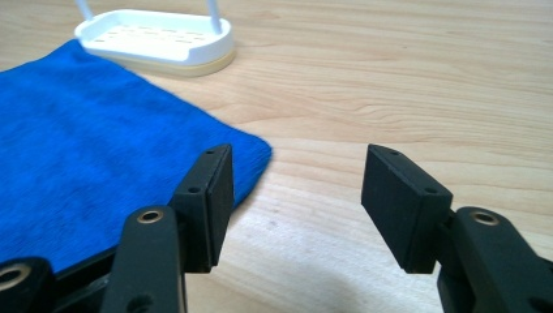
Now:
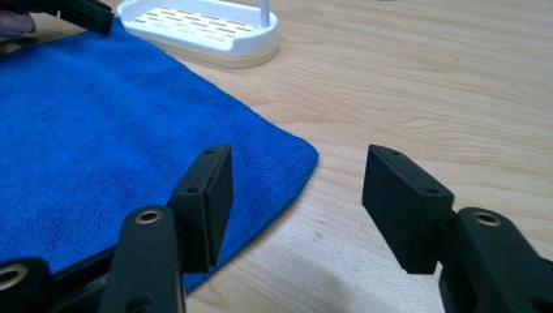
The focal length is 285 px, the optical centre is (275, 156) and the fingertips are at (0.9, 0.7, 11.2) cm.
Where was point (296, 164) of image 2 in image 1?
[248, 159]
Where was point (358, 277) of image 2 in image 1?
[309, 257]
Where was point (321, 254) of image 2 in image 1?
[275, 241]
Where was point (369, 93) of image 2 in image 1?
[321, 86]
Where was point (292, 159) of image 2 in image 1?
[245, 155]
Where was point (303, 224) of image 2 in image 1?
[258, 215]
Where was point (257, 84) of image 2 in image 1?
[215, 89]
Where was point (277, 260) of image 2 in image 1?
[233, 250]
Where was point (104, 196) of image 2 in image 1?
[67, 210]
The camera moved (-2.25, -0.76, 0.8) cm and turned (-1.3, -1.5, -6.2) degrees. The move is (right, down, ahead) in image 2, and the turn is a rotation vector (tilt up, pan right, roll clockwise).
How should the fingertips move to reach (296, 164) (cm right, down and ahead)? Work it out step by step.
Match in image 1: (248, 159)
Lens distortion: small
Without the rotation = (248, 159) rotated by (1.3, 1.5, 6.2) degrees = (256, 150)
Disparity in x = 256 - 296 = -40 px
Pixels from centre = 256 - 275 = -19 px
Depth = (focal length × move right - pixels from centre × move ahead) / disparity = (285 × (-2.25) - (-19) × 0.8) / (-40) = (-641.25 - (-15.2)) / (-40) = -626.05 / (-40) = 15.7 cm
Right of the camera = (x - centre x) × depth / focal length = (296 - 275) × 15.7 / 285 = 1.2 cm
Down from the camera = (y - centre y) × depth / focal length = (164 - 156) × 15.7 / 285 = 0.4 cm
From the fingertips = (right, down, depth) - fingertips = (1.2, 0.4, 15.7) - (0.9, 0.7, 11.2) = (0.3, -0.3, 4.5) cm
Would the fingertips close on that exact spot? no
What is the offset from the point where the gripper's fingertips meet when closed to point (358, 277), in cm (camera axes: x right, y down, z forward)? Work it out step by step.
Match in image 1: (309, 257)
Lens distortion: small
Without the rotation = (309, 257) rotated by (1.3, 1.5, 6.2) degrees = (306, 254)
Disparity in x = 306 - 358 = -52 px
Pixels from centre = 306 - 275 = 31 px
Depth = (focal length × move right - pixels from centre × move ahead) / disparity = (285 × (-2.25) - 31 × 0.8) / (-52) = (-641.25 - 24.8) / (-52) = -666.05 / (-52) = 12.8 cm
Right of the camera = (x - centre x) × depth / focal length = (358 - 275) × 12.8 / 285 = 3.7 cm
Down from the camera = (y - centre y) × depth / focal length = (277 - 156) × 12.8 / 285 = 5.4 cm
From the fingertips = (right, down, depth) - fingertips = (3.7, 5.4, 12.8) - (0.9, 0.7, 11.2) = (2.8, 4.7, 1.6) cm
Would the fingertips close on that exact spot? no
